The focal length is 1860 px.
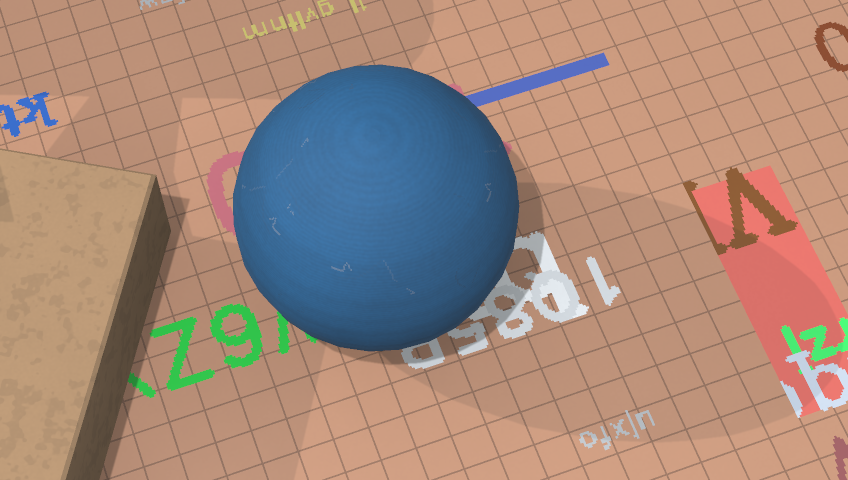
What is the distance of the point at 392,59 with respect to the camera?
0.447m

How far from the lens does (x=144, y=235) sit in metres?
0.401

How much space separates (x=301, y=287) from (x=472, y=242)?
36 mm

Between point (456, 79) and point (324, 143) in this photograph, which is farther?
point (456, 79)

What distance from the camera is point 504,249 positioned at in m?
0.383

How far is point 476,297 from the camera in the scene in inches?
15.09

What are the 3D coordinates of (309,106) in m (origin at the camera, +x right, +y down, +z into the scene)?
(-0.023, -0.027, 0.376)

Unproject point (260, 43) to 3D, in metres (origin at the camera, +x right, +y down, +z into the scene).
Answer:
(-0.040, -0.048, 0.450)

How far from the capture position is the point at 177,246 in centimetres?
42.4

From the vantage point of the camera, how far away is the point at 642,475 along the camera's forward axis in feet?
1.308

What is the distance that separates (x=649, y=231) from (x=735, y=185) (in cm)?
2.4

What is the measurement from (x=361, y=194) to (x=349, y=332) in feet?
0.104

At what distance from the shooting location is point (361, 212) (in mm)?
364

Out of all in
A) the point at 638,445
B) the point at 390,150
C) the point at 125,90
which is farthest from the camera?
the point at 125,90

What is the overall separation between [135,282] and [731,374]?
0.433 feet

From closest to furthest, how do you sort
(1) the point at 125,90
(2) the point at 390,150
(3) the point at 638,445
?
1. (2) the point at 390,150
2. (3) the point at 638,445
3. (1) the point at 125,90

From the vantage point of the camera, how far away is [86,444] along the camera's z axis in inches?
15.03

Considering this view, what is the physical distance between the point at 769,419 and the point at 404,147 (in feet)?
0.344

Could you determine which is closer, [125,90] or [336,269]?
[336,269]

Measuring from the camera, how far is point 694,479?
398mm

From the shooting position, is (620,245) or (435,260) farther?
(620,245)

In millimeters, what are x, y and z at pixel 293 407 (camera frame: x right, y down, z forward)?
(-29, 37, 406)
